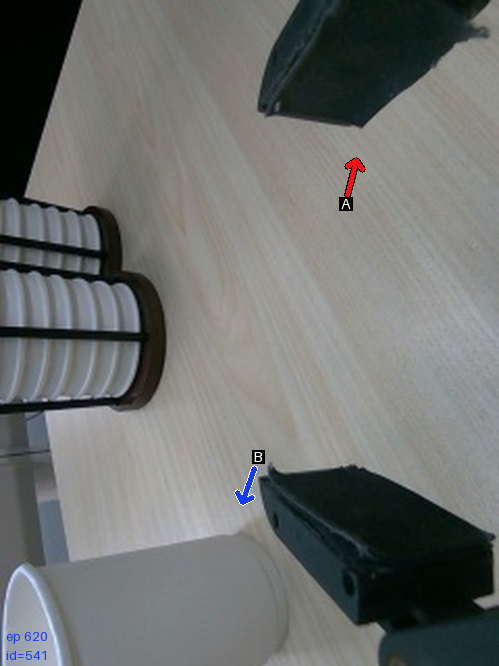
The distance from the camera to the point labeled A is 8 inches.
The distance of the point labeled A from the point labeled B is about 7 inches.
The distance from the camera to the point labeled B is 10 inches.
